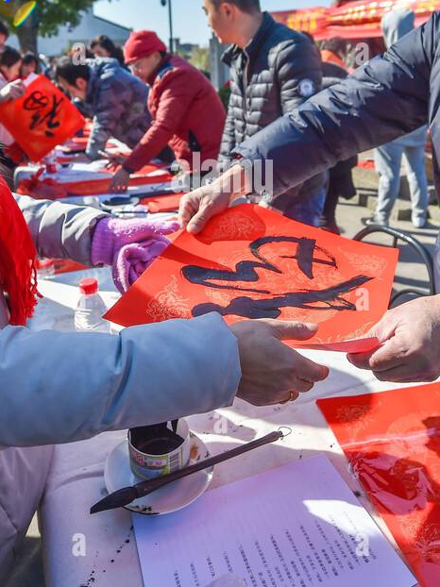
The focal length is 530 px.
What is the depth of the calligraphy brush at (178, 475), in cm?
99.9
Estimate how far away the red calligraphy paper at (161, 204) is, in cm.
308.0
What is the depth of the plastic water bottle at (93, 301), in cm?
179.8
